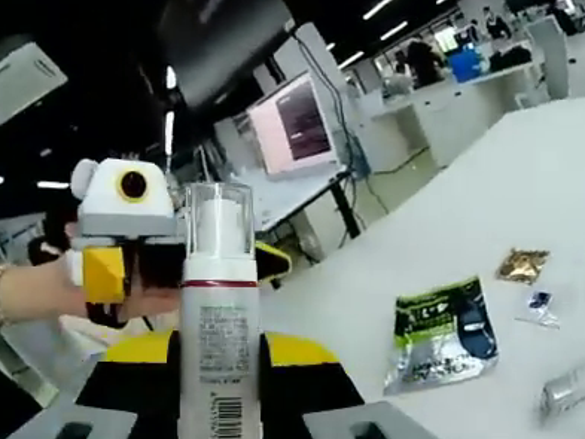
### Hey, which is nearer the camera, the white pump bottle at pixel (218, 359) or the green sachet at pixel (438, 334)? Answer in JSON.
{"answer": "white pump bottle"}

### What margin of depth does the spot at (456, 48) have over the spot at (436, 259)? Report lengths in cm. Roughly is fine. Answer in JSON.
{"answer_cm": 371}

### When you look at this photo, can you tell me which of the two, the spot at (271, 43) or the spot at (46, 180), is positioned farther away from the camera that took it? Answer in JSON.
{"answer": "spot at (46, 180)"}

